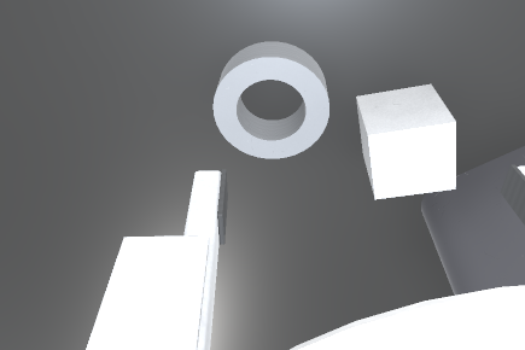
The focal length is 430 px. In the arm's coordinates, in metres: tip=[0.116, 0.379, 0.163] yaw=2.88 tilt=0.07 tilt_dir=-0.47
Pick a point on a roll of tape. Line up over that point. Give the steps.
Roll of tape: at (266, 130)
Where the gripper would land: (330, 38)
Offset right in the picture ≈ -0.030 m
Offset up in the picture ≈ -0.044 m
Picture right, in the arm's axes = (cos(yaw), sin(yaw)) = (cos(2.88), sin(2.88)) = (-0.966, 0.259)
Picture up, in the arm's axes = (-sin(yaw), cos(yaw)) = (-0.259, -0.966)
Move = offset right × picture right + offset up × picture up = -0.030 × (-0.966, 0.259) + (-0.044) × (-0.259, -0.966) = (0.040, 0.035) m
Goal = tip + move = (0.116, 0.379) + (0.040, 0.035) = (0.156, 0.414) m
Length of the move = √(0.040² + 0.035²) = 0.053 m
Lined up before moving (within 0.02 m)? 0.053 ≥ 0.02, so no
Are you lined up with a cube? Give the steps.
Cube: at (407, 141)
Where the gripper would land: (330, 38)
Offset right in the picture ≈ 0.031 m
Offset up in the picture ≈ -0.032 m
Picture right, in the arm's axes = (cos(yaw), sin(yaw)) = (cos(2.88), sin(2.88)) = (-0.966, 0.259)
Picture up, in the arm's axes = (-sin(yaw), cos(yaw)) = (-0.259, -0.966)
Move = offset right × picture right + offset up × picture up = 0.031 × (-0.966, 0.259) + (-0.032) × (-0.259, -0.966) = (-0.022, 0.039) m
Goal = tip + move = (0.116, 0.379) + (-0.022, 0.039) = (0.094, 0.418) m
Length of the move = √((-0.022)² + 0.039²) = 0.045 m
Lined up (within 0.02 m)? 0.045 ≥ 0.02, so no
